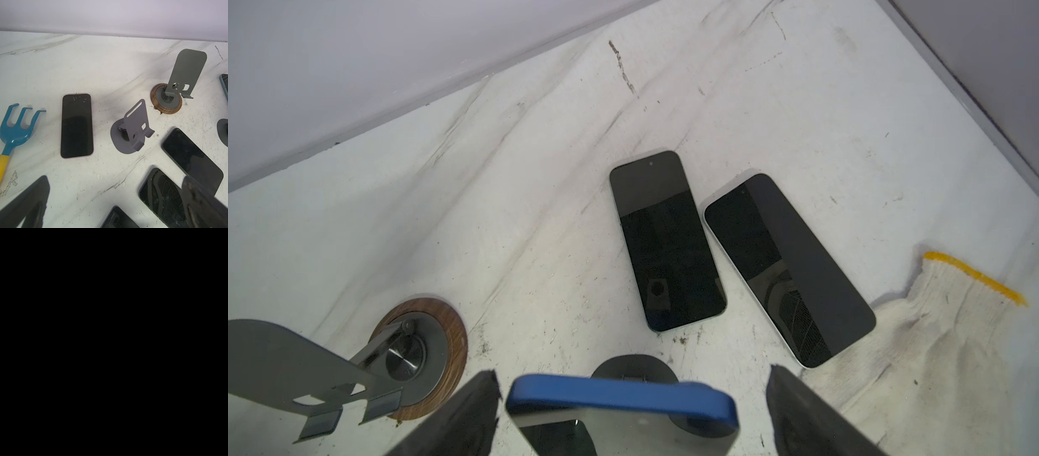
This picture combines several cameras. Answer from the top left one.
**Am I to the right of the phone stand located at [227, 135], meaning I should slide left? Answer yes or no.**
no

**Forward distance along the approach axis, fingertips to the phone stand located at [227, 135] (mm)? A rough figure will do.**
approx. 229 millimeters

